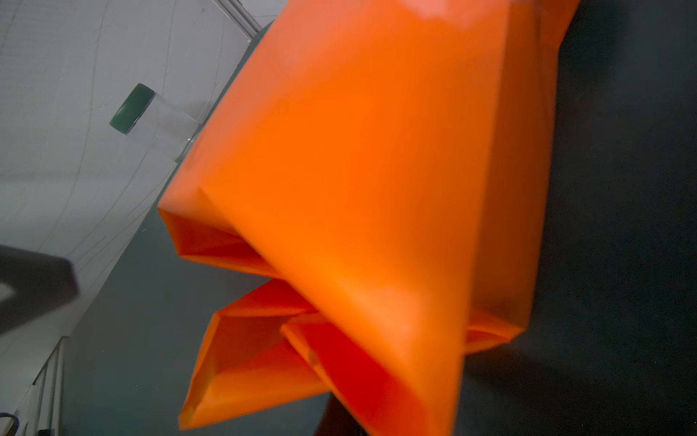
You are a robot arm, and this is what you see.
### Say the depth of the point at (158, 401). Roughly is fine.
approx. 18 centimetres

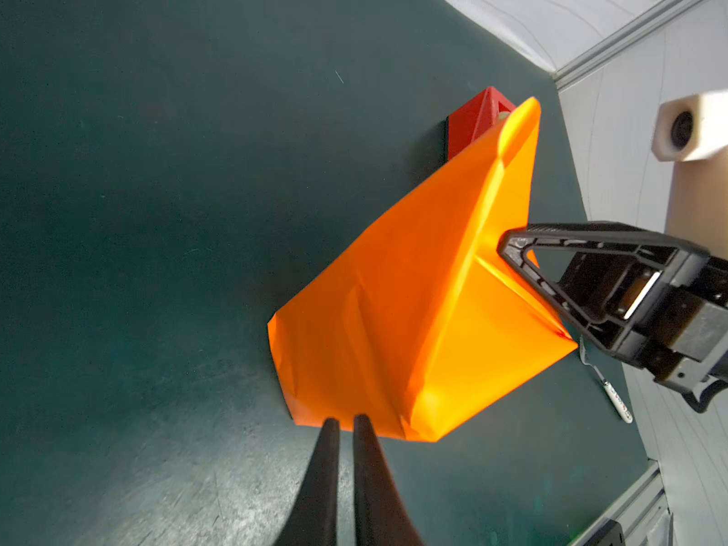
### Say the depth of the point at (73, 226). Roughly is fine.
approx. 17 centimetres

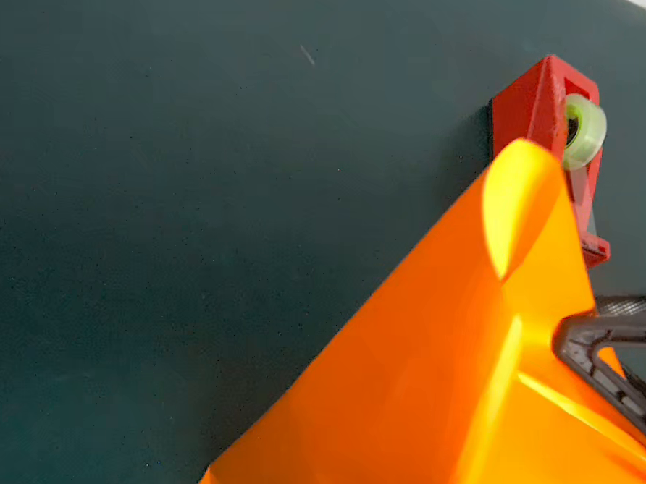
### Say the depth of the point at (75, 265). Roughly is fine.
approx. 24 centimetres

